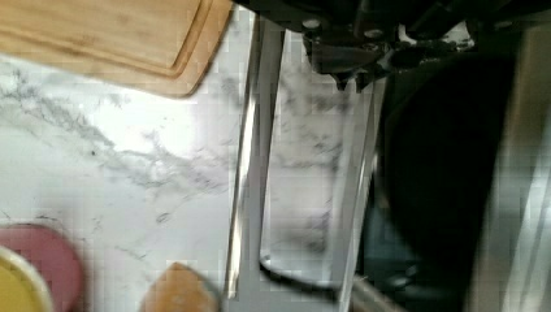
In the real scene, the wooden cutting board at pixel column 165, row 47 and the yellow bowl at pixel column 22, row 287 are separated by 20.7 cm, point to point.
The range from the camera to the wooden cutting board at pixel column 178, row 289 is 31.9 cm.
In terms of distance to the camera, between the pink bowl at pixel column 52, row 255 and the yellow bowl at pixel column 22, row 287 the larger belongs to the pink bowl.
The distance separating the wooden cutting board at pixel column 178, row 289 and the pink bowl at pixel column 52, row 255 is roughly 10.3 cm.
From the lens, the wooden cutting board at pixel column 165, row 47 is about 33.8 cm away.
